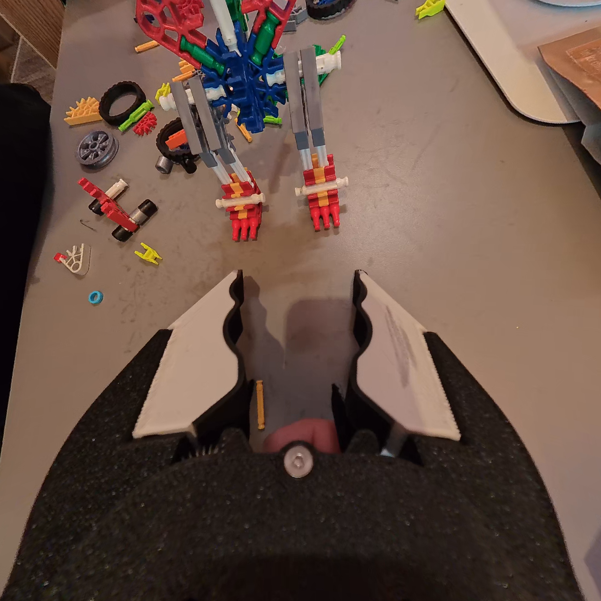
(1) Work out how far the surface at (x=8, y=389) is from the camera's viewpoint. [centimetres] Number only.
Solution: 20.4
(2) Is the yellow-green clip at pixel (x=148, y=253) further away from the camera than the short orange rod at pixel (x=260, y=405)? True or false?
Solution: true
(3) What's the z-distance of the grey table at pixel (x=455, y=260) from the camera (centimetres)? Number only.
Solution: 14.5
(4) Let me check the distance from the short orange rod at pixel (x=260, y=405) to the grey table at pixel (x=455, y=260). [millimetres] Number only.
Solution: 139
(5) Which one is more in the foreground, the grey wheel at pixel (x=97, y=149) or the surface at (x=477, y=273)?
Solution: surface at (x=477, y=273)
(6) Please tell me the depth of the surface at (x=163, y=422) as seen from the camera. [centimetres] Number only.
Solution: 6.2
